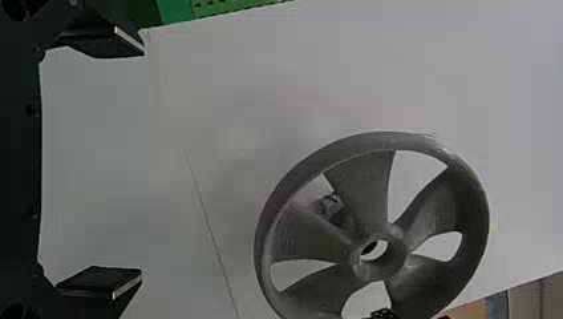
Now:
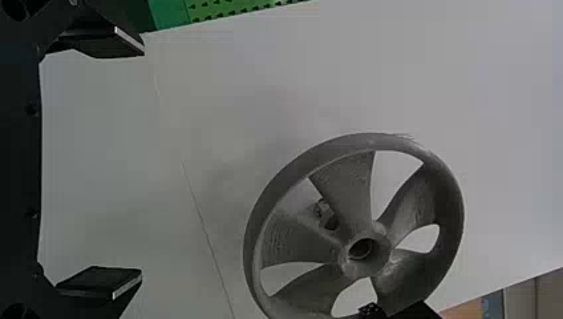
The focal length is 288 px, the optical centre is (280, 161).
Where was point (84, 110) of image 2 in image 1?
[90, 106]
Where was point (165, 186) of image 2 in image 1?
[170, 182]
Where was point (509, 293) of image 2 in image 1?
[513, 292]
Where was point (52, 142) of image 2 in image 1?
[58, 137]
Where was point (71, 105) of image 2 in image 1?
[77, 100]
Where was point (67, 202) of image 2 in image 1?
[72, 197]
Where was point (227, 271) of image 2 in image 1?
[231, 268]
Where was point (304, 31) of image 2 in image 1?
[311, 27]
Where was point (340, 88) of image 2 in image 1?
[346, 85]
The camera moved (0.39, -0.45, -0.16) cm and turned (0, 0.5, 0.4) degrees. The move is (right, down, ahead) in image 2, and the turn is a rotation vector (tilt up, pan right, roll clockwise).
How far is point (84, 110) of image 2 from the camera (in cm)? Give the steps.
Same point in image 1: (90, 106)
Lens distortion: small
With the camera's turn undone = (90, 106) rotated by (0, -0.5, -0.4) degrees = (86, 107)
Shift in y = 107 − 110 = -3 px, too small to triangulate
Depth by eye ≈ 37.5 cm
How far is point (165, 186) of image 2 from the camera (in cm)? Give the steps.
Same point in image 1: (170, 182)
Lens distortion: small
With the camera's turn undone = (170, 182) rotated by (0, -0.5, -0.4) degrees = (167, 183)
Shift in y = 183 − 186 = -3 px, too small to triangulate
Depth by eye ≈ 41.4 cm
